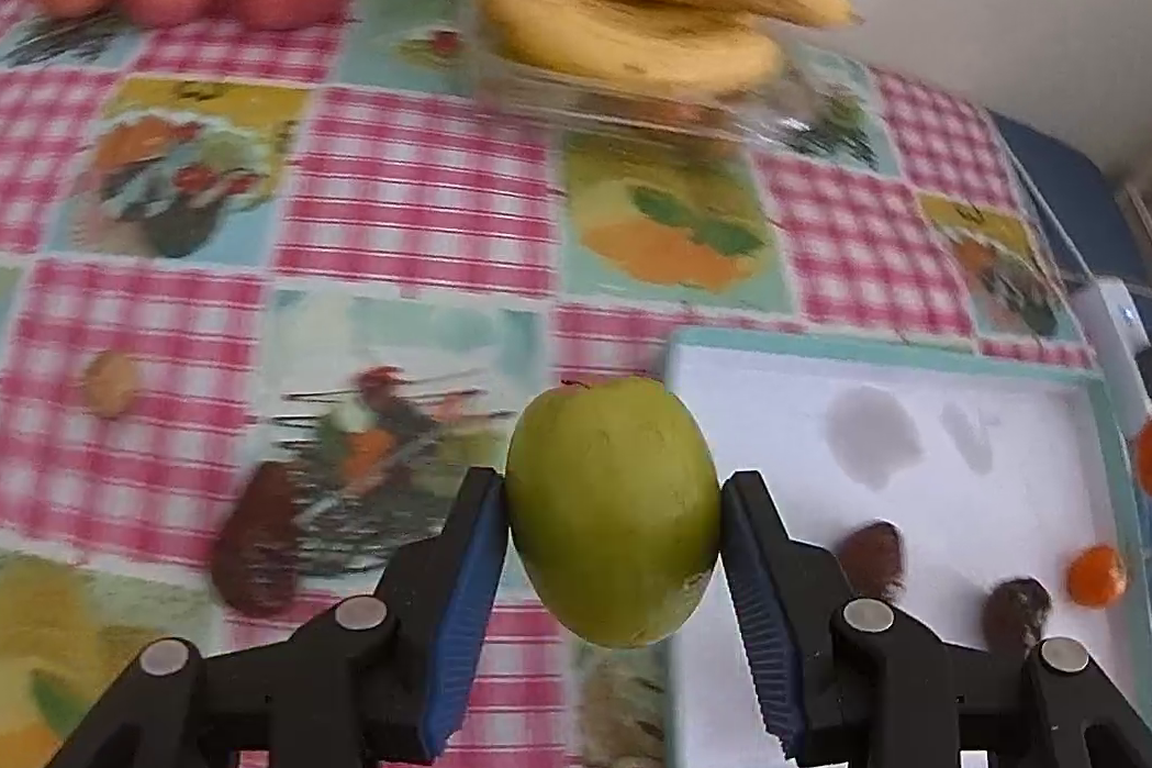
Relative to the camera, the green apple at [612, 510] sits at a depth of 9.9 cm.
The green apple at [612, 510] measures 3.5 cm across.
The 3D distance between the tabletop at [420, 206] and the white tray at [1024, 414] comes to 34.8 cm.
